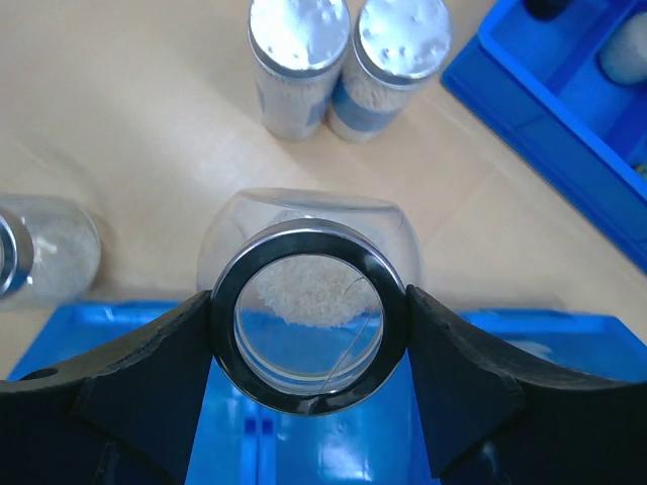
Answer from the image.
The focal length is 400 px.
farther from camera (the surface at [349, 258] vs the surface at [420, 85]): surface at [420, 85]
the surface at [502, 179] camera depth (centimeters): 39.2
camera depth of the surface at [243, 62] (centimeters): 36.3
